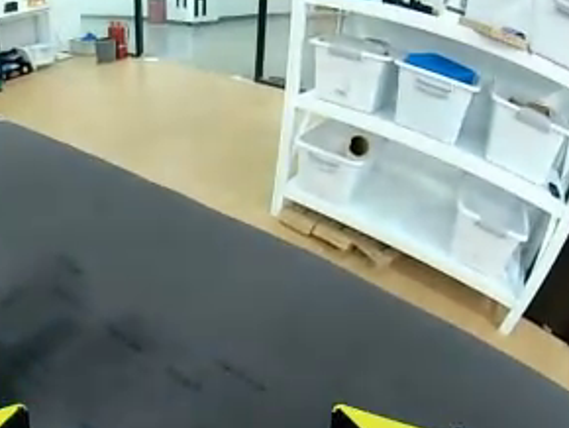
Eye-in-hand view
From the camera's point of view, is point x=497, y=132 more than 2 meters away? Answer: No
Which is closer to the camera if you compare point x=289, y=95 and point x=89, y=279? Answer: Point x=89, y=279
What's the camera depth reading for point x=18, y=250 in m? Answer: 0.40 meters
